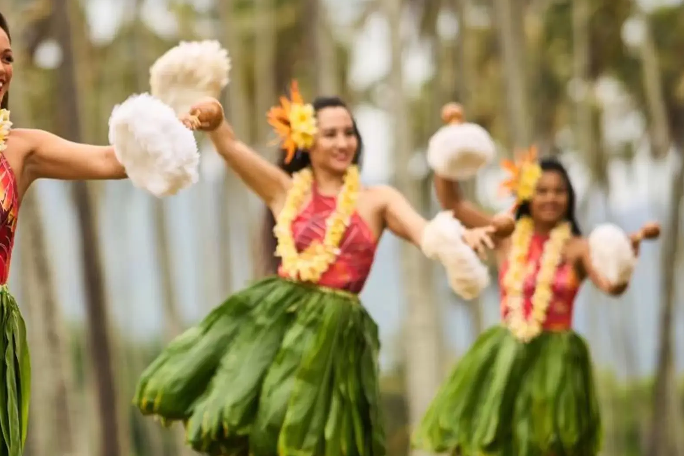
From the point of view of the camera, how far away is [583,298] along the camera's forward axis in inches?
1512

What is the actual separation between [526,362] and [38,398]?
52.7ft

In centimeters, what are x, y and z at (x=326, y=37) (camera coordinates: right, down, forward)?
(-18, -217, 1811)

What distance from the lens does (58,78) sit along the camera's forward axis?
15.9m

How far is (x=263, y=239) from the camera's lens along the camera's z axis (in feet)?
24.2

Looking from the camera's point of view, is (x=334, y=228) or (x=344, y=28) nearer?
(x=334, y=228)

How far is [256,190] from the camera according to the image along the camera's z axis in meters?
7.04

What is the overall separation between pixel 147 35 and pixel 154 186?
29.8 m

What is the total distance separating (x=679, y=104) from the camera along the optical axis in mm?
33243

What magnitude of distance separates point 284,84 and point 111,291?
1037cm

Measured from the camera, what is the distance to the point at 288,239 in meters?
6.92

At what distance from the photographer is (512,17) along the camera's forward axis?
23.3 m

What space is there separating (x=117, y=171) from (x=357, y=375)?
2.09 metres

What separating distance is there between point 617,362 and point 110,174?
119ft

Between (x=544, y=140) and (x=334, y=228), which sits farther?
(x=544, y=140)

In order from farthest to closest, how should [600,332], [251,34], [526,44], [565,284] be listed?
1. [600,332]
2. [251,34]
3. [526,44]
4. [565,284]

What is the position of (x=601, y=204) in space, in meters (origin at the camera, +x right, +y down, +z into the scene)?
(5.98, -0.55, 37.25)

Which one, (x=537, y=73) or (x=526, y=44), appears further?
(x=537, y=73)

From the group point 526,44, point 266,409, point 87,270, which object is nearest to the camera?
point 266,409

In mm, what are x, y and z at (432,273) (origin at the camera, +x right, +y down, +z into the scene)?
(1103, 551, 19551)

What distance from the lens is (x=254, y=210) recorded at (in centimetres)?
2996

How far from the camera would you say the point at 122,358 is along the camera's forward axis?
47519 mm

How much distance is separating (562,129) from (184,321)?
10.2m
